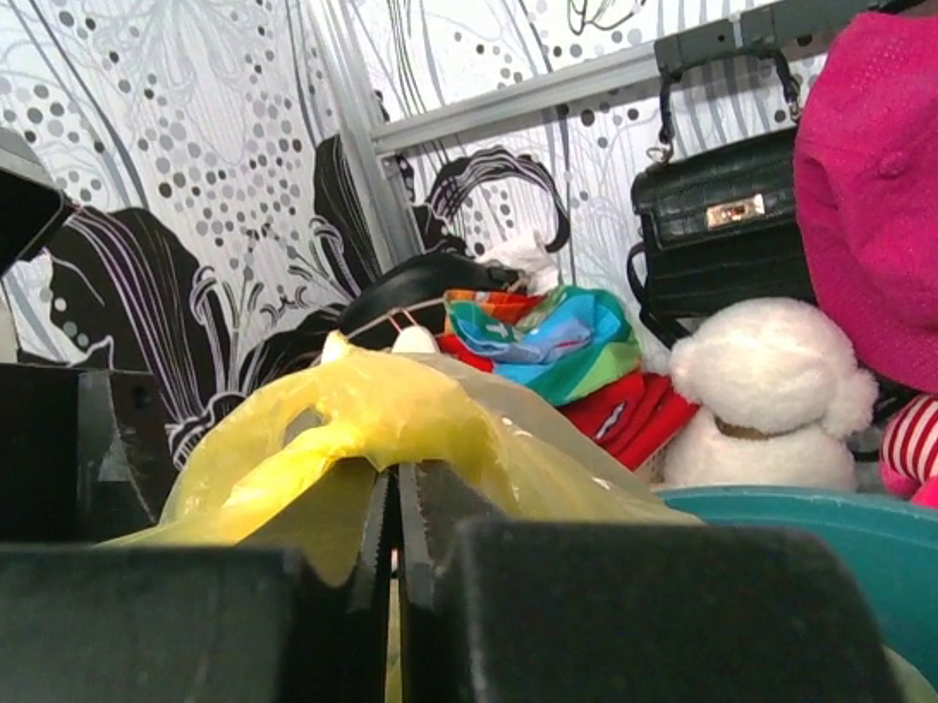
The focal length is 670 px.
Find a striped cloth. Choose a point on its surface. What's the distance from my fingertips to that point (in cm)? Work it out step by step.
Where the fingertips would meet: at (392, 425), depth ≈ 14.9 cm
Striped cloth: at (911, 437), depth ≈ 51.1 cm
Ahead = object depth − fingertip depth = 51.1 − 14.9 = 36.2 cm
Right of the fingertips ≈ 40.2 cm
Down from the fingertips ≈ 5.5 cm
Total distance = √(ahead² + right² + down²) = √(36.2² + 40.2² + 5.5²) = 54.4 cm
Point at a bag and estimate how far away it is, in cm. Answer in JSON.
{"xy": [720, 246], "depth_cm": 55.1}
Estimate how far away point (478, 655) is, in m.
0.030
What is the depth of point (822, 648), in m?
0.029
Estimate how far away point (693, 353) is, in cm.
55.1
